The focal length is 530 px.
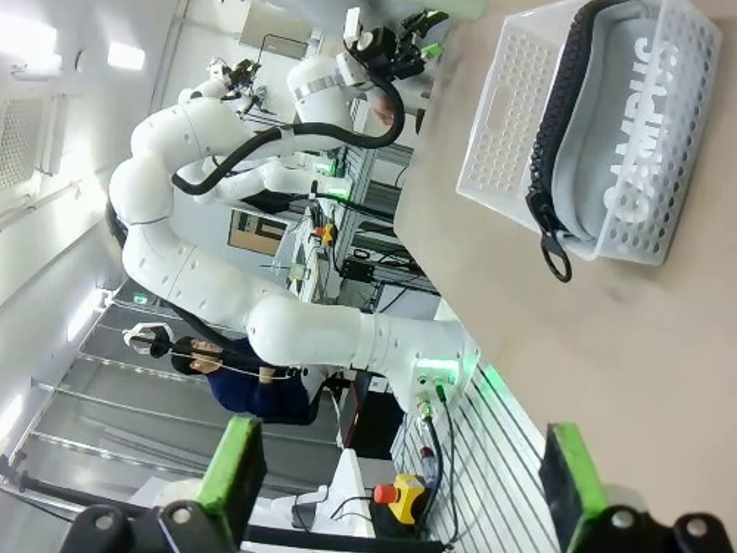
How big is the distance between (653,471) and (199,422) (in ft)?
12.124

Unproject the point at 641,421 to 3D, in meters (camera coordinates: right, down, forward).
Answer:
(0.202, 0.108, 0.350)

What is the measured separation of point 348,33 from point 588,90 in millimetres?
685

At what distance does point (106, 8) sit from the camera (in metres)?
3.029

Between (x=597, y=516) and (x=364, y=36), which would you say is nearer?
(x=597, y=516)

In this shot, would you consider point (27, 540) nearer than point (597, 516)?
No

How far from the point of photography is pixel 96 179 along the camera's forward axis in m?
3.618

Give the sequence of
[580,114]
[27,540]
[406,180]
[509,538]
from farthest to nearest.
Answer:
[27,540], [406,180], [509,538], [580,114]

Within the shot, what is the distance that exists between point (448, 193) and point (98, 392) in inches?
136.94

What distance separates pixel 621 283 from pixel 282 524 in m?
1.049

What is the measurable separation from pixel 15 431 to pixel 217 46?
3.775 m

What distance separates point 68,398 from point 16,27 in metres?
2.480

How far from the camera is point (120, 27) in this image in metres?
3.338

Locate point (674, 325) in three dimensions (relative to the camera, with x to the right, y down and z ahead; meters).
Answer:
(0.221, 0.036, 0.341)

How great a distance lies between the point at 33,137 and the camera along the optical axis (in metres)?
2.503

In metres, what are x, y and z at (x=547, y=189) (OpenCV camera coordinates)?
(0.128, -0.062, 0.363)

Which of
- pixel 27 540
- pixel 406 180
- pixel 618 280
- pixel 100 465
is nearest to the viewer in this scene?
pixel 618 280

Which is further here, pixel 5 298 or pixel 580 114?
pixel 5 298

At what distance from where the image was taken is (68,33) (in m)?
2.617

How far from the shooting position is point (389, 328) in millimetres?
972

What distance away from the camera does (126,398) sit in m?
3.508

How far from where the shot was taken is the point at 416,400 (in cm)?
98.1

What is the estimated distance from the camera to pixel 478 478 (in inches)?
31.93
